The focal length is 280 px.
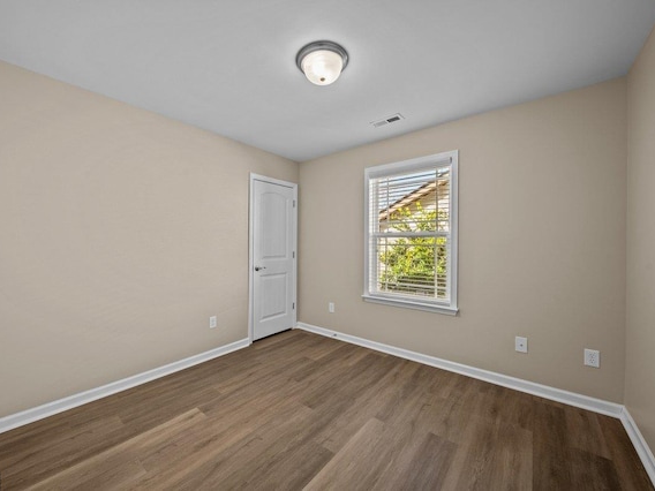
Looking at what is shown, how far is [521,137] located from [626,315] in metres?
1.54

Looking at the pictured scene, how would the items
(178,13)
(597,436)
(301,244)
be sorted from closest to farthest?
(178,13) → (597,436) → (301,244)

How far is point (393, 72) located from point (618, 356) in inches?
103

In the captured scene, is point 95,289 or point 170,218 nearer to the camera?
point 95,289

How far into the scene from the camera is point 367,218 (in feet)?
11.3

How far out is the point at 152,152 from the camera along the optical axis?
252 cm

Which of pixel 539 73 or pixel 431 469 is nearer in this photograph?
pixel 431 469

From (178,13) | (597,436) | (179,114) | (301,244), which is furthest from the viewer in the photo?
(301,244)

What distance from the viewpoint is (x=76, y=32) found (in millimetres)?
1565

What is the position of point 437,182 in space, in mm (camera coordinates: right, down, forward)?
(1121, -648, 2979)

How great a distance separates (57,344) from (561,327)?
3864 millimetres

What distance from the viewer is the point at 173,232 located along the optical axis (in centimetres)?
268

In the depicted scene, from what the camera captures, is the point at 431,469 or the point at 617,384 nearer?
the point at 431,469

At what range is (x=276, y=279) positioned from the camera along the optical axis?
380cm

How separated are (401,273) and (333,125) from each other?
1.78 metres

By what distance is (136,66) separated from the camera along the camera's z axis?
1.88 m

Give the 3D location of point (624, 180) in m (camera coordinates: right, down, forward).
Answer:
(2.11, -0.46, 2.14)

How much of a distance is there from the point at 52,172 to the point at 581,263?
402cm

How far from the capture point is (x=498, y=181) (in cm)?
263

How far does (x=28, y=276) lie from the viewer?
1834mm

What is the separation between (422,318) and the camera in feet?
9.98

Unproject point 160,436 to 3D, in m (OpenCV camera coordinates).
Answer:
(-1.09, 1.24, 1.76)

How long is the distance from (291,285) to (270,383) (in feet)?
5.41
